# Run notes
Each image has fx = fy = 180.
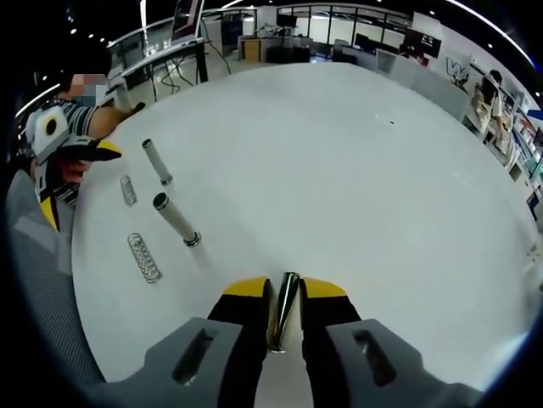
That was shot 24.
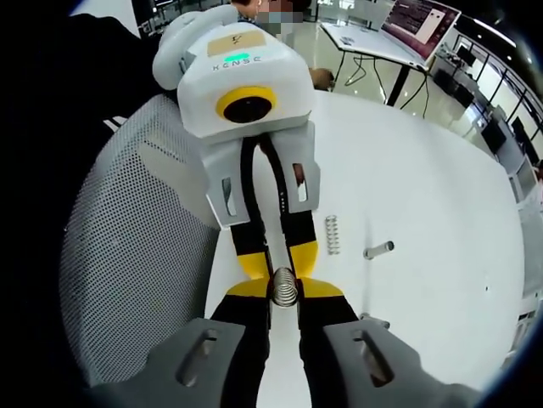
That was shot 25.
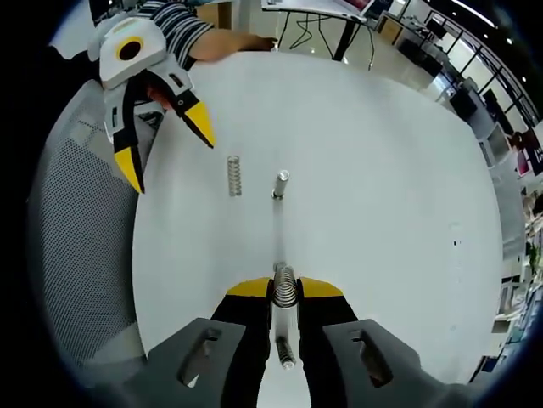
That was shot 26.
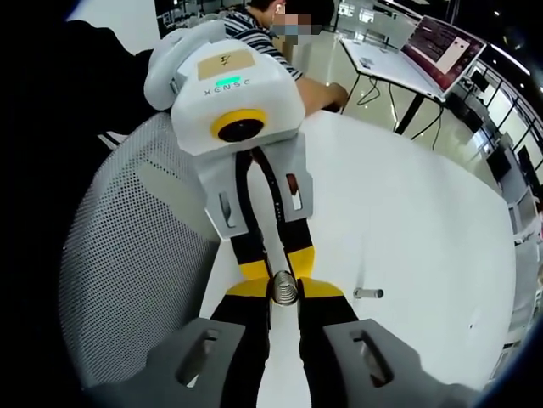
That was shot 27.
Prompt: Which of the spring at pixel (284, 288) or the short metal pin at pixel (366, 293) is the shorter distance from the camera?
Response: The spring.

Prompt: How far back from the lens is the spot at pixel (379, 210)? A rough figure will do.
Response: 28 cm.

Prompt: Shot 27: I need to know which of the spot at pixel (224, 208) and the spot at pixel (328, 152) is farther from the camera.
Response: The spot at pixel (328, 152).

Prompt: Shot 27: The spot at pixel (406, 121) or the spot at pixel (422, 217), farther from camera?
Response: The spot at pixel (406, 121).

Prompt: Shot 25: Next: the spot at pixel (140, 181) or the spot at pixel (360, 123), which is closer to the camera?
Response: The spot at pixel (140, 181).

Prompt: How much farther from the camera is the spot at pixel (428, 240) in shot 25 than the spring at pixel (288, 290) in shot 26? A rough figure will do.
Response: 11 cm.

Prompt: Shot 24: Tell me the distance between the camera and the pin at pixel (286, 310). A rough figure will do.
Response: 11 cm.

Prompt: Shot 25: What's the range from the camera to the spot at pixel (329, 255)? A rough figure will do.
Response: 22 cm.

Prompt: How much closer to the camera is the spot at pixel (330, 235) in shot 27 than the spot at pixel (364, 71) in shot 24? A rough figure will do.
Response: 38 cm.

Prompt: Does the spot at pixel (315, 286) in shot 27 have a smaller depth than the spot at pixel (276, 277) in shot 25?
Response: Yes.

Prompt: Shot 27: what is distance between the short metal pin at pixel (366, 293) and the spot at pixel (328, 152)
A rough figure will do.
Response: 26 cm.

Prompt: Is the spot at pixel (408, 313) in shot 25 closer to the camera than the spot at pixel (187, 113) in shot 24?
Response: Yes.

